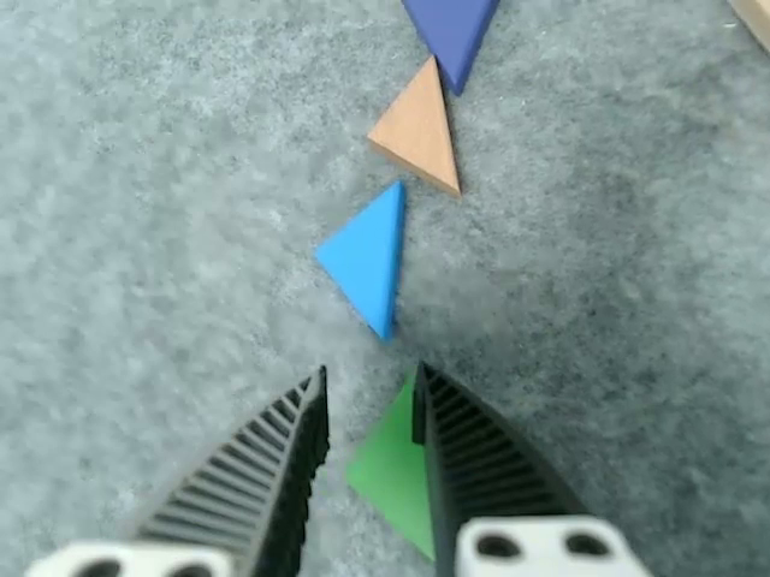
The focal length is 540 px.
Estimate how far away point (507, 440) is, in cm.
10.0
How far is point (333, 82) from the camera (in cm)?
19.0
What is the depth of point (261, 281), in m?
0.181
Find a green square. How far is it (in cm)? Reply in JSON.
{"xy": [386, 469], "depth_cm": 14.2}
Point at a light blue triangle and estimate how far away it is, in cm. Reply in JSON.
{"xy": [359, 257], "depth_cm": 16.4}
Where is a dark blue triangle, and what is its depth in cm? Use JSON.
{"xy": [452, 27], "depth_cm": 17.3}
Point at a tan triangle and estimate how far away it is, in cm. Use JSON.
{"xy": [410, 132], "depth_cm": 16.6}
